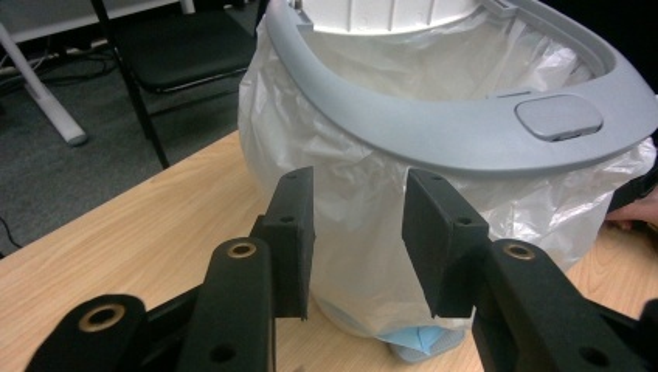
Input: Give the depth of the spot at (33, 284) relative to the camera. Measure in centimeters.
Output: 32.8 centimeters, roughly.
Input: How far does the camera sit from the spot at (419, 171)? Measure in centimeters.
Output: I'd say 11.0 centimeters.
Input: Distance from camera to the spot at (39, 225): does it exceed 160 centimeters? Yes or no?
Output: no
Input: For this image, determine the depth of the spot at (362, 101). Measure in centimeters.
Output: I'd estimate 13.7 centimeters.
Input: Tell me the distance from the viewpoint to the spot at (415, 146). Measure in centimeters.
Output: Estimated at 12.6 centimeters.
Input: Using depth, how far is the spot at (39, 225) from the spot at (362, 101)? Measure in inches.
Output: Approximately 51.5 inches.
